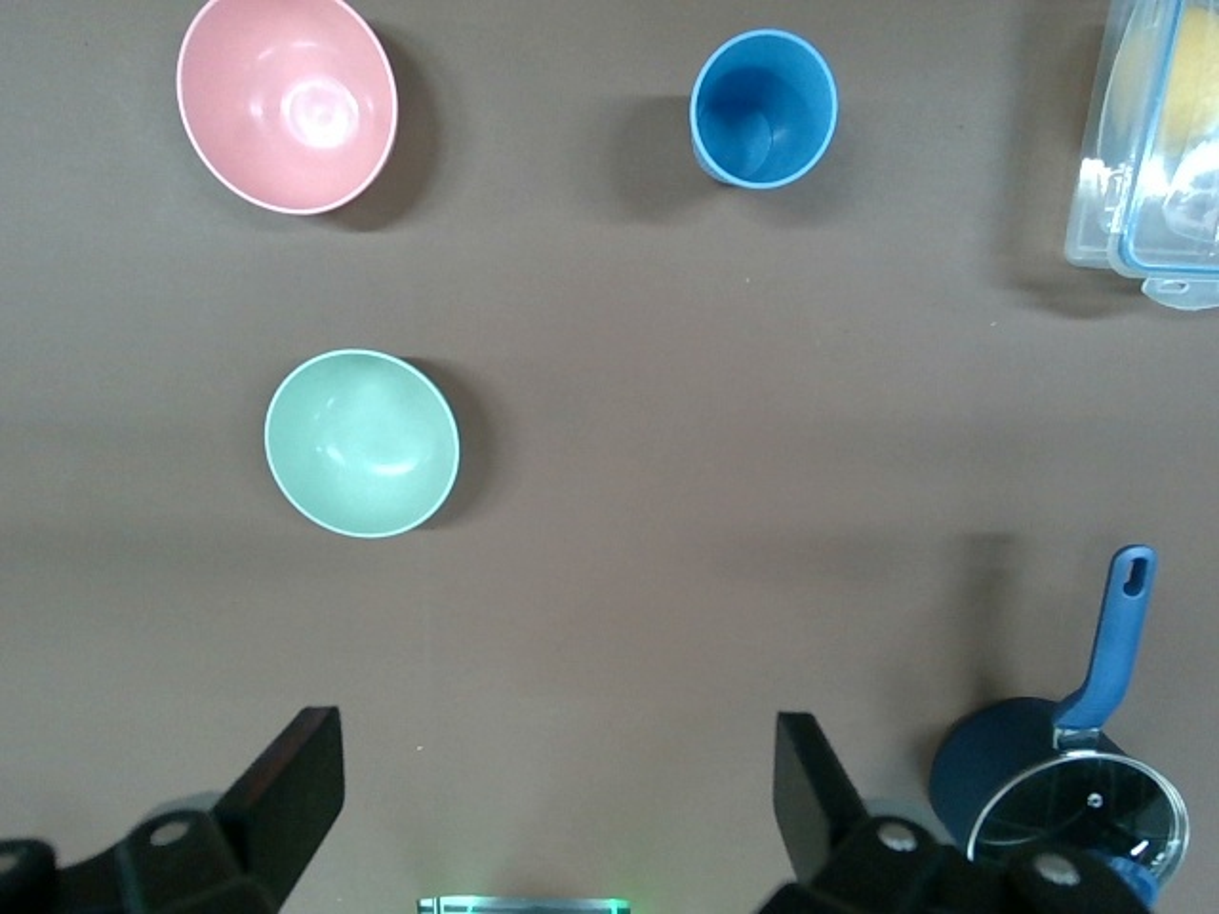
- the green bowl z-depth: 49.7 cm
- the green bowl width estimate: 12.4 cm
